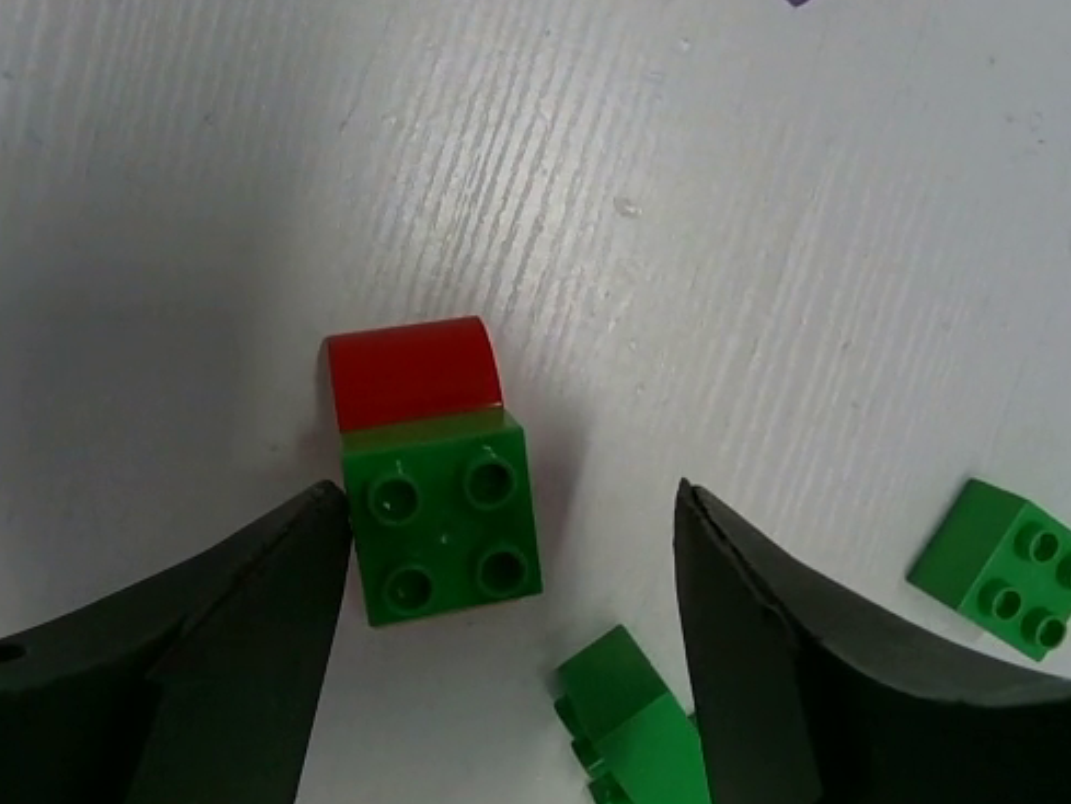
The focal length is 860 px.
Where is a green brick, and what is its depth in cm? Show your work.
Position in the image: (999, 559)
Opposite edges: (975, 624), (1046, 513)
Apparent size = √((1046 − 975)² + (624 − 513)²) = 132 px
Real size ≈ 3.1 cm
Depth = focal length × real size / apparent size = 860 × 3.1 / 132 = 20.2 cm
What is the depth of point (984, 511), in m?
0.21
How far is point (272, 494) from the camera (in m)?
0.18
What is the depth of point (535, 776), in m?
0.20
